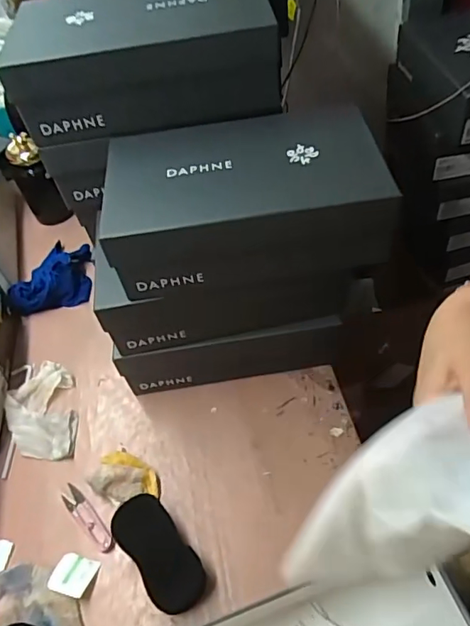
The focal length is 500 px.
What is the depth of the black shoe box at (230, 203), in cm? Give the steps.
Edge pixels: (98, 230), (399, 190)
True span ≈ 34.6 cm
Span in the image = √((399 - 98)² + (230 - 190)²) = 304 px
Depth = focal length · true span / span in the image = 500 · 34.6 / 304 = 56.9 cm
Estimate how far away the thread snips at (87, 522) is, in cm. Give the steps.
Edge pixels: (66, 486), (113, 549)
True span ≈ 9.5 cm
Span in the image = √((113 - 66)² + (549 - 486)²) = 79 px
Depth = focal length · true span / span in the image = 500 · 9.5 / 79 = 60.1 cm
